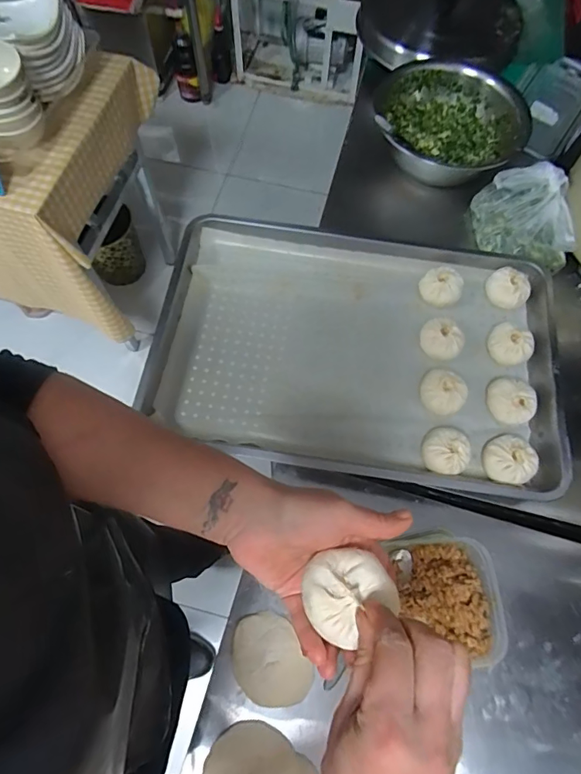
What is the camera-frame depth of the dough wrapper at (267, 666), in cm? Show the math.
Opposite edges: (271, 611), (271, 708)
Physical span across the line of sight ≈ 11.5 cm
Span in the image = 708 − 611 = 97 px
Focal length ≈ 450 px
Distance from the camera = focal length × physical span / span in the image = 450 × 11.5 / 97 = 53.4 cm
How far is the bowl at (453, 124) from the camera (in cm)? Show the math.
Opposite edges: (374, 121), (532, 121)
Physical span across the line of sight ≈ 29.0 cm
Span in the image = 532 − 374 = 158 px
Distance from the camera = focal length × physical span / span in the image = 450 × 29.0 / 158 = 82.6 cm
